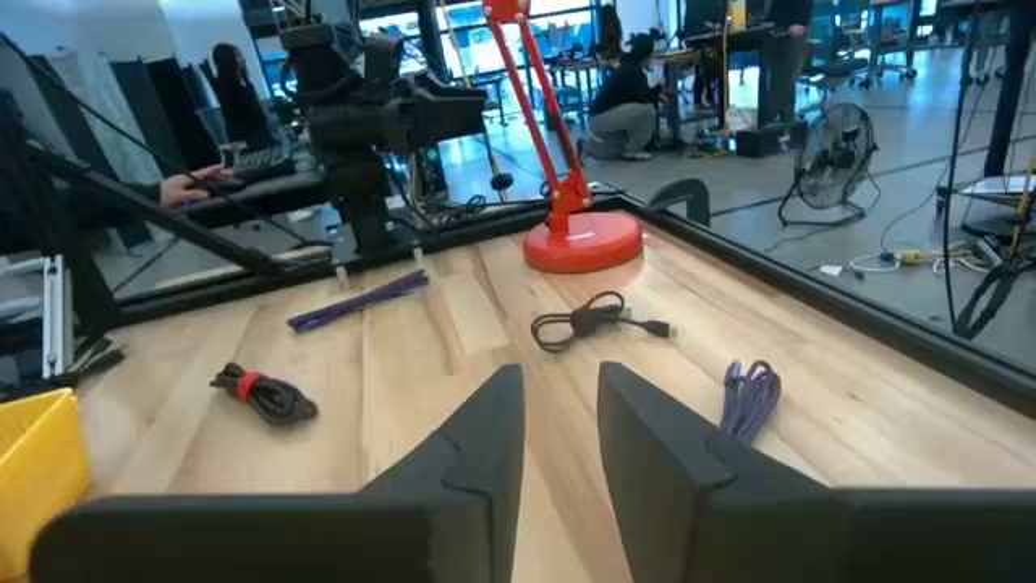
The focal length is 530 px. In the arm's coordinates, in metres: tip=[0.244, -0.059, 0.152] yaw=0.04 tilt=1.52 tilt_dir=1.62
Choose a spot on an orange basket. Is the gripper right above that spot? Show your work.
Orange basket: at (44, 467)
Spot straight below the gripper: below the image
Gap right in the image ≈ -0.333 m
Gap up in the image ≈ 0.165 m
Image right, in the arm's axes = (cos(yaw), sin(yaw)) = (cos(0.04), sin(0.04)) = (0.999, 0.040)
Image up, in the arm's axes = (-sin(yaw), cos(yaw)) = (-0.040, 0.999)
Move = gap right × image right + gap up × image up = -0.333 × (0.999, 0.040) + 0.165 × (-0.040, 0.999) = (-0.339, 0.152) m
Goal = tip + move = (0.244, -0.059) + (-0.339, 0.152) = (-0.095, 0.093) m
Distance to move = √((-0.339)² + 0.152²) = 0.372 m
Lined up (within 0.02 m)? 0.372 ≥ 0.02, so no
